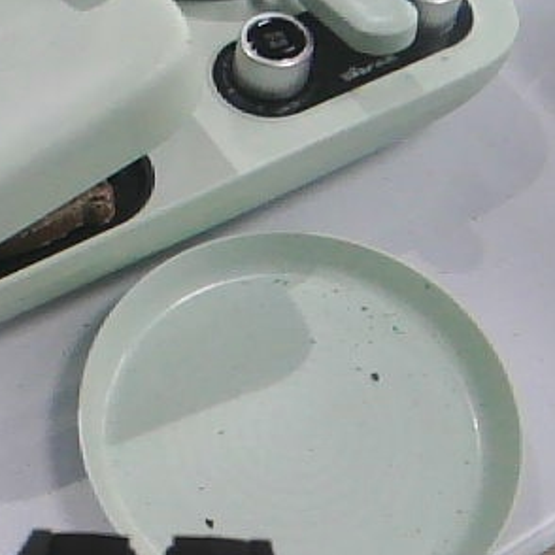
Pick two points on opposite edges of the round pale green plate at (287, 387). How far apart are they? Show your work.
Real span ≈ 18.5 cm
Edges: (92, 345), (513, 503)
Apparent span = sqrt((513 - 92)^2 + (503 - 345)^2) = 450 px
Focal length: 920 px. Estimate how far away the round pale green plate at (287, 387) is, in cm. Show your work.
Distance = focal length * real span / apparent span = 920 * 18.5 / 450 = 37.8 cm
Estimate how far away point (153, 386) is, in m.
0.407
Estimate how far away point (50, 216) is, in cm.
35.7
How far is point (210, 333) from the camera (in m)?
0.420
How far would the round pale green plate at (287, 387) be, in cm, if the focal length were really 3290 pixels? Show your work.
Distance = focal length * real span / apparent span = 3290 * 18.5 / 450 = 135.3 cm
